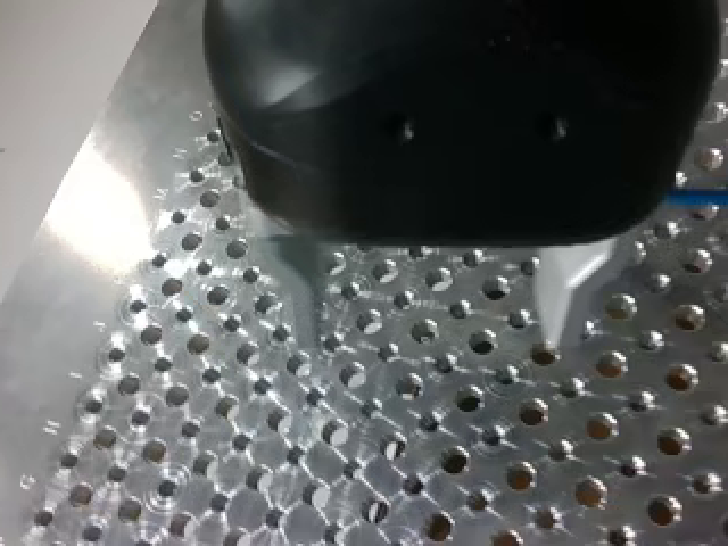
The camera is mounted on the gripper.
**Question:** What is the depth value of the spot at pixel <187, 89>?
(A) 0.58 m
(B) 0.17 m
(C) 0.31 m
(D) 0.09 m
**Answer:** C

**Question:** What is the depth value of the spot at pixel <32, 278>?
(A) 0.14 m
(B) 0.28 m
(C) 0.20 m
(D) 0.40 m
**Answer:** B

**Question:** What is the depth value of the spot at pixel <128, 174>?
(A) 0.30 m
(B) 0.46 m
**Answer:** A

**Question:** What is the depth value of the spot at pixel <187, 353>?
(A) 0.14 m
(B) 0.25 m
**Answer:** B

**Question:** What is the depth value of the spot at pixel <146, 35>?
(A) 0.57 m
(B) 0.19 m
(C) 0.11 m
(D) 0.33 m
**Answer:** D

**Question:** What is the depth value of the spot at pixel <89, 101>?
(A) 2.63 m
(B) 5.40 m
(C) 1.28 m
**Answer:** C

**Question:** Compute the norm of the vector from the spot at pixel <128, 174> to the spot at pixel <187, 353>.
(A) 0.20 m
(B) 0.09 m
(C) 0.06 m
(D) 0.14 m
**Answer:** B

